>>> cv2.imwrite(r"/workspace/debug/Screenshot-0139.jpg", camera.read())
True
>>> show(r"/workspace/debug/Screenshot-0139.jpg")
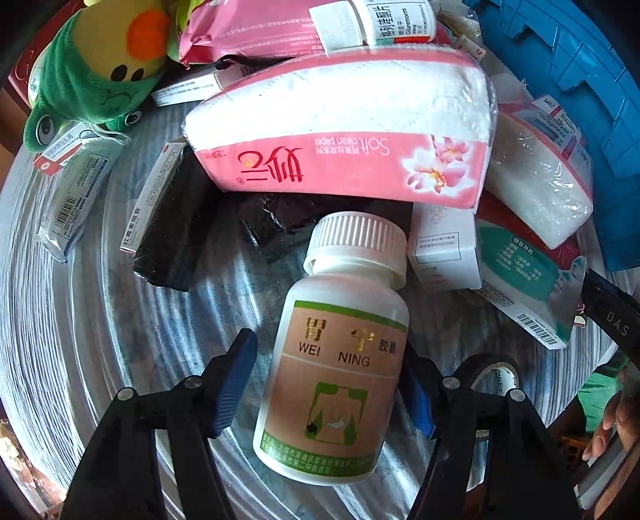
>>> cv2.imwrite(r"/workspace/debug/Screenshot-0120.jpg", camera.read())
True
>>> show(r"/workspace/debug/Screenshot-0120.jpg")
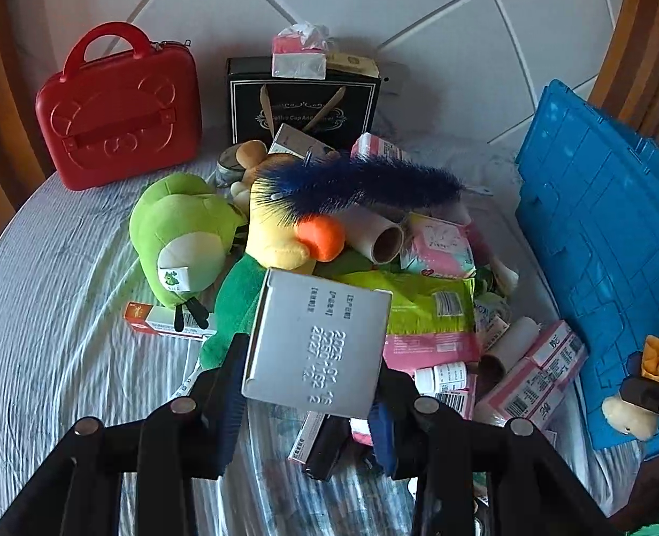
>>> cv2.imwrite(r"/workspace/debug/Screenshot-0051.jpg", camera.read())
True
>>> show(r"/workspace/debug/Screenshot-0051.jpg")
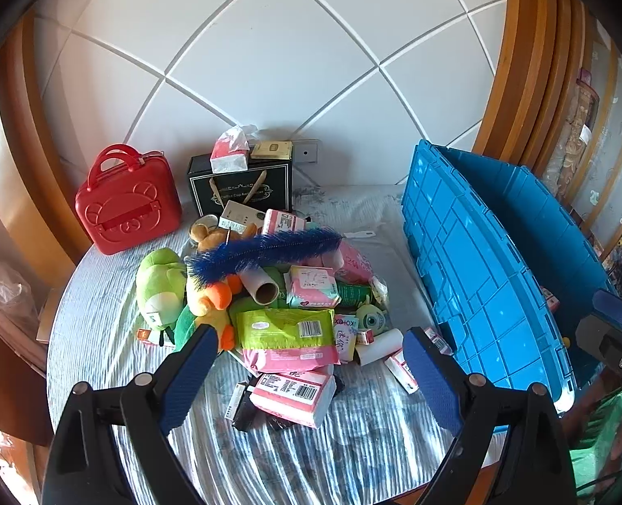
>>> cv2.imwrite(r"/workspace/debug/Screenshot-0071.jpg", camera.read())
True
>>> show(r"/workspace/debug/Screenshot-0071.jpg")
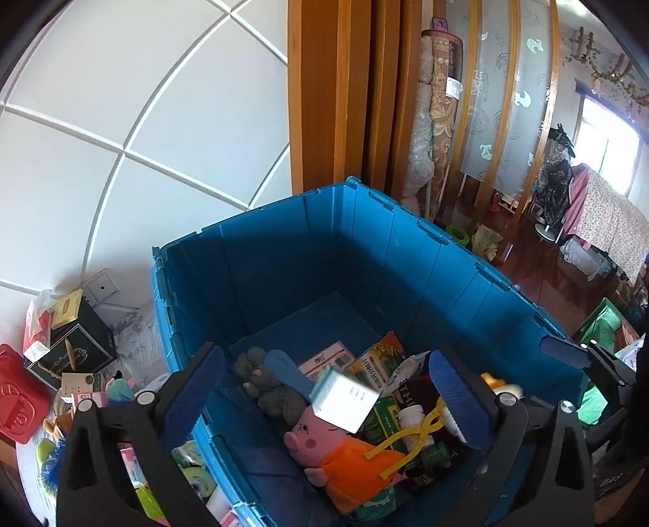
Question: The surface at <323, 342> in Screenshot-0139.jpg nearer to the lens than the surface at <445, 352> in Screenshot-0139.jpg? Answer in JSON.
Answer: {"value": true}

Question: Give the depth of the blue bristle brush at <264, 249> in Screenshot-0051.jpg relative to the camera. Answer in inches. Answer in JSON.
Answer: {"value_in": 16.7}

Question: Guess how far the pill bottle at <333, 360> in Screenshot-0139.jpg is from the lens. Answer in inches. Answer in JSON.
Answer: {"value_in": 3.0}

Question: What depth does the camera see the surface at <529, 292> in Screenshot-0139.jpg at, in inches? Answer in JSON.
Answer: {"value_in": 4.0}

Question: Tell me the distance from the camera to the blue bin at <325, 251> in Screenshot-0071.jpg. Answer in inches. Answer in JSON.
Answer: {"value_in": 22.3}

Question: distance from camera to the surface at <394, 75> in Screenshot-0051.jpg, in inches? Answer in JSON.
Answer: {"value_in": 23.1}

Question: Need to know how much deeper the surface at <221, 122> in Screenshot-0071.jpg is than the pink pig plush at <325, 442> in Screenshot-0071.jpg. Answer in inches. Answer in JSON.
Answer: {"value_in": 7.5}

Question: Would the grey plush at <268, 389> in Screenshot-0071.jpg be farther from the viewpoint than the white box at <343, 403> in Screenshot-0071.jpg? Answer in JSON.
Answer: {"value": true}

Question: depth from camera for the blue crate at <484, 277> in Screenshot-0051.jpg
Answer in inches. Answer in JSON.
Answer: {"value_in": 12.2}

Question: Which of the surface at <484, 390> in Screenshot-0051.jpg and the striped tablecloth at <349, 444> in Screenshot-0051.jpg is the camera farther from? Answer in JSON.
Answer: {"value": "striped tablecloth at <349, 444> in Screenshot-0051.jpg"}

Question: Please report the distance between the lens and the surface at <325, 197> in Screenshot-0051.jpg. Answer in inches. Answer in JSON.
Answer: {"value_in": 32.2}

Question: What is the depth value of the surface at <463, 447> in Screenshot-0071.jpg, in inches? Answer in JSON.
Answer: {"value_in": 11.7}

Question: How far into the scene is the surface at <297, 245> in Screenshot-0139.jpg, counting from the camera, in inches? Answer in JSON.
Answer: {"value_in": 4.8}

